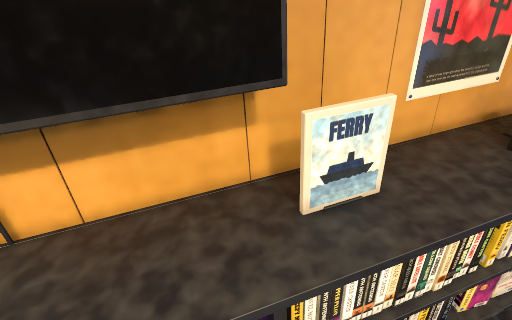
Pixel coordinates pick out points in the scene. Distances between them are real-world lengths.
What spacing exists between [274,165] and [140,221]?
0.351 meters

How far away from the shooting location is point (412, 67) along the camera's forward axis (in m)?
0.781

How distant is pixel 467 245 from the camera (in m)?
0.705

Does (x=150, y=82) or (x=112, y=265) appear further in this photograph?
(x=112, y=265)

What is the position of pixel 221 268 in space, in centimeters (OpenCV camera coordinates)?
(-6.2, 19.6, 53.5)

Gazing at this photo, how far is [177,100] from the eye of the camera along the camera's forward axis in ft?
1.489

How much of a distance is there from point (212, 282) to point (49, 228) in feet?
1.330

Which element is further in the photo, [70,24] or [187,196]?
[187,196]

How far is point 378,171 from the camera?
2.159ft

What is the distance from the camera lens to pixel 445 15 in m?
0.741

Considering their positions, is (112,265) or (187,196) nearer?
(112,265)

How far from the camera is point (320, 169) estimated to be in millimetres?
595

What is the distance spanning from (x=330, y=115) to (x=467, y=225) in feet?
1.172

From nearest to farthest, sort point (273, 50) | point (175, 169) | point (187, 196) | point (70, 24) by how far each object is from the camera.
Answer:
point (70, 24)
point (273, 50)
point (175, 169)
point (187, 196)

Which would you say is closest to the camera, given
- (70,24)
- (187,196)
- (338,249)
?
(70,24)

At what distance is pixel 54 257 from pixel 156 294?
9.76 inches

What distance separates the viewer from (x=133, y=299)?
49.1 centimetres

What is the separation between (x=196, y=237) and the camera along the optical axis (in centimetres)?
60.5

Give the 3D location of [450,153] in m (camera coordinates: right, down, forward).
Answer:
(0.543, -0.018, 0.825)

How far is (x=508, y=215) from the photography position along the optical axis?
60.8 cm

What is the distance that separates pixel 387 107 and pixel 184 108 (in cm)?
41.2

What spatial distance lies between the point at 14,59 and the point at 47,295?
1.280 ft

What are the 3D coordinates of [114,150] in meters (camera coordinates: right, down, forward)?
(-0.295, -0.020, 0.616)
